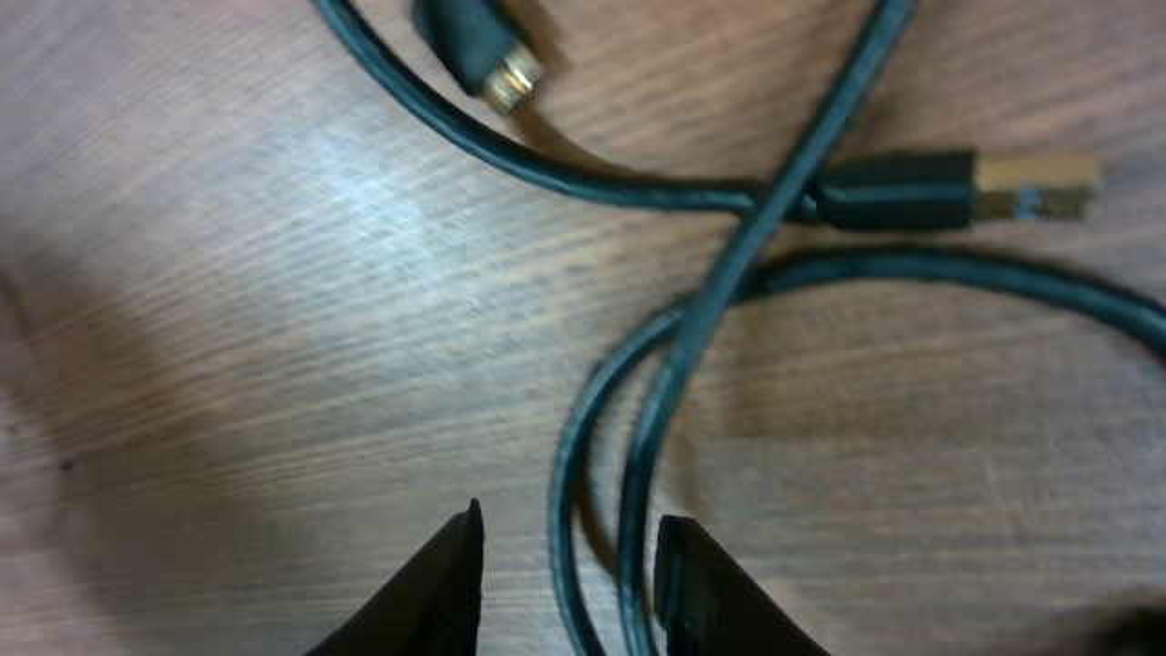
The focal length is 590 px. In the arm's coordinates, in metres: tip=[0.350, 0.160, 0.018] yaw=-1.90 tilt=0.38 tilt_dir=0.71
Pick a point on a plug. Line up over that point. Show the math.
Plug: at (476, 37)
Going straight down, the gripper lands at: (617, 476)
Gap right in the image ≈ -0.027 m
Gap up in the image ≈ 0.082 m
Image right, in the arm's axes = (cos(yaw), sin(yaw)) = (cos(-1.90), sin(-1.90)) = (-0.323, -0.946)
Image up, in the arm's axes = (-sin(yaw), cos(yaw)) = (0.946, -0.323)
Move = gap right × image right + gap up × image up = -0.027 × (-0.323, -0.946) + 0.082 × (0.946, -0.323) = (0.086, -0.001) m
Target = tip + move = (0.350, 0.160) + (0.086, -0.001) = (0.436, 0.159) m
Distance to move = √(0.086² + (-0.001)²) = 0.086 m
Lined up to begin with (within 0.02 m)? 0.086 ≥ 0.02, so no
